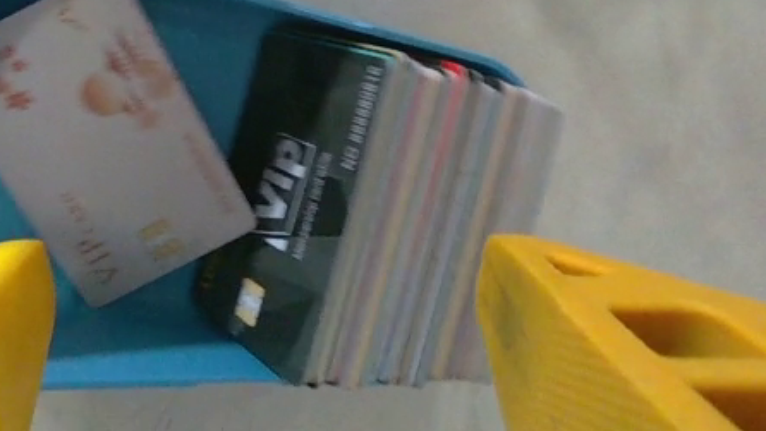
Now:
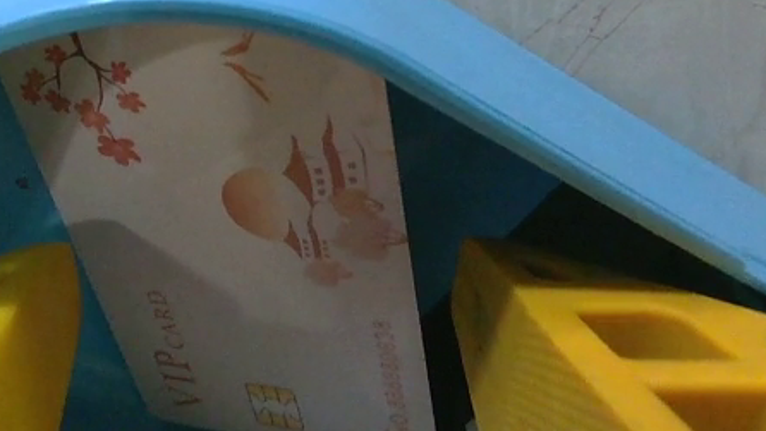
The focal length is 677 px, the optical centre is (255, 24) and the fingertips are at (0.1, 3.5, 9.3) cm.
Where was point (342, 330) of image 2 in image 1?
[171, 153]
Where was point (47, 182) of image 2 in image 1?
out of view
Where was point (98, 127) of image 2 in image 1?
[4, 92]
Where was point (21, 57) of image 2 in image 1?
out of view
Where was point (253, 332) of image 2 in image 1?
[128, 186]
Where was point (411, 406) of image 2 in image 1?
[225, 184]
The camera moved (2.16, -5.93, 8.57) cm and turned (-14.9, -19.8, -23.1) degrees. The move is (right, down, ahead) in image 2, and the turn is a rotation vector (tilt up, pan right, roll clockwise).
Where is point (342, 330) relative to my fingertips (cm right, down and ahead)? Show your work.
Match in image 1: (171, 153)
Lens distortion: small
With the camera's turn undone = (171, 153) rotated by (14.9, 19.8, 23.1) degrees = (394, -17)
Shift in y = -17 − 330 = -347 px
Pixels from centre = -17 − 24 = -41 px
Depth = (focal length × move down − pixels from centre × move ahead) / shift = (677 × (-5.93) − (-41) × 8.57) / (-347) = (-4014.61 − (-351.37)) / (-347) = -3663.24 / (-347) = 10.6 cm
Right of the camera = (x − centre x) × depth / focal length = (342 − 255) × 10.6 / 677 = 1.4 cm
Down from the camera = (y − centre y) × depth / focal length = (330 − 24) × 10.6 / 677 = 4.8 cm
From the fingertips = (right, down, depth) − fingertips = (1.4, 4.8, 10.6) − (0.1, 3.5, 9.3) = (1.3, 1.3, 1.3) cm
Would closing now pinch that exact spot? maybe
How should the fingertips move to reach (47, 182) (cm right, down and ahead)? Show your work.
Match in image 1: out of view, so can't triangulate
Estimated depth ≈ 10.0 cm
Right of the camera = (x − centre x) × depth / focal length = (47 − 255) × 10.0 / 677 = -3.1 cm
Down from the camera = (y − centre y) × depth / focal length = (182 − 24) × 10.0 / 677 = 2.3 cm
From the fingertips = (right, down, depth) − fingertips = (-3.1, 2.3, 10.0) − (0.1, 3.5, 9.3) = (-3.2, -1.2, 0.7) cm
Would closing now pinch that exact spot? maybe
